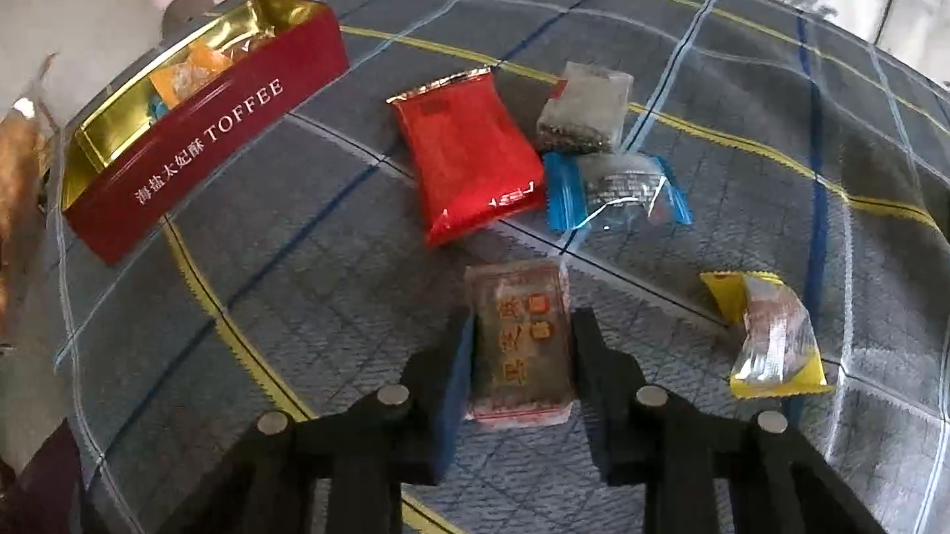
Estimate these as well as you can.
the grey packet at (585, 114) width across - 37 mm
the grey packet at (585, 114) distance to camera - 173 mm
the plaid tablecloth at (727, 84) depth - 235 mm
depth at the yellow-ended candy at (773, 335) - 107 mm
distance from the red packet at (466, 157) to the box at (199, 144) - 173 mm
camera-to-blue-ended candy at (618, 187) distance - 153 mm
